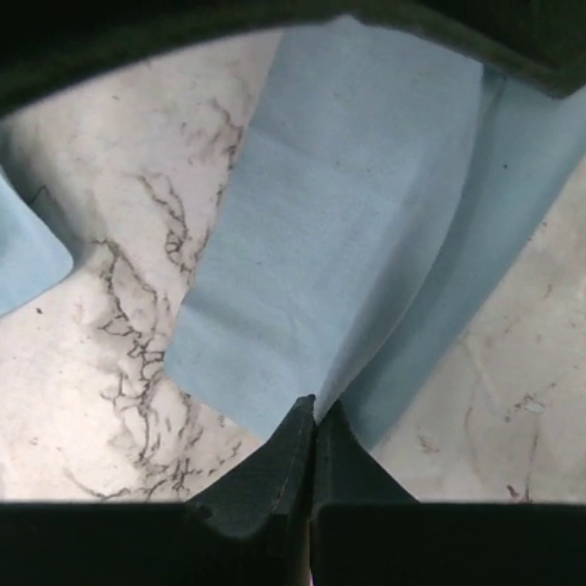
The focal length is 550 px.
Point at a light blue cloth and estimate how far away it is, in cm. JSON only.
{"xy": [373, 222], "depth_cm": 14.6}
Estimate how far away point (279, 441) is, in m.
0.11
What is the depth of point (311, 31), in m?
0.14
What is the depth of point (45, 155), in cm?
16.8
